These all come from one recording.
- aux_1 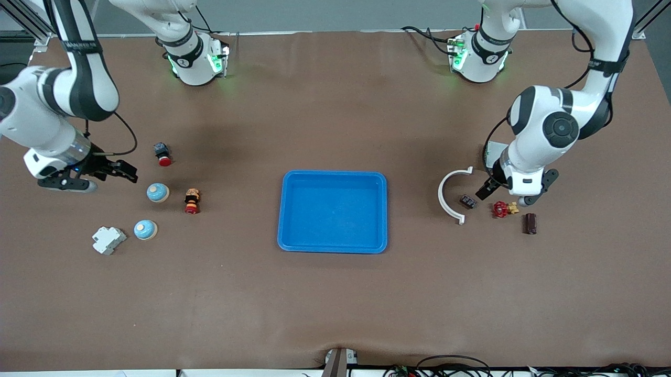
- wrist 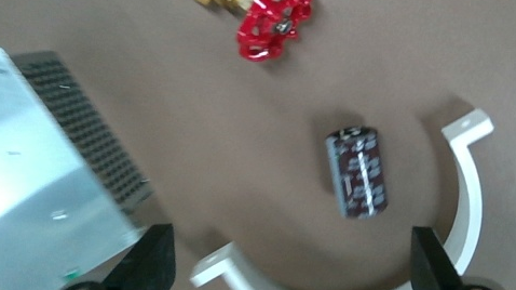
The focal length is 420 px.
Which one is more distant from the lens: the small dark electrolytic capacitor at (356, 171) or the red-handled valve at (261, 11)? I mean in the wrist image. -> the small dark electrolytic capacitor
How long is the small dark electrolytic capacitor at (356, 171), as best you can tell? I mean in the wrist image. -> 2.1 inches
